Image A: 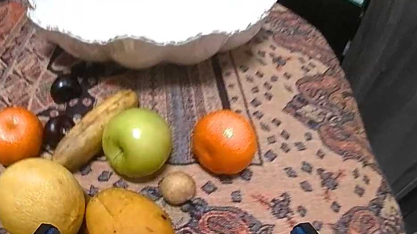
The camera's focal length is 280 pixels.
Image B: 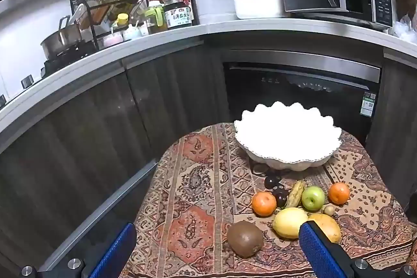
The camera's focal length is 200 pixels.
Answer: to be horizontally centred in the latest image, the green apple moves left.
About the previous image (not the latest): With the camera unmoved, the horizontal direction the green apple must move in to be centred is right.
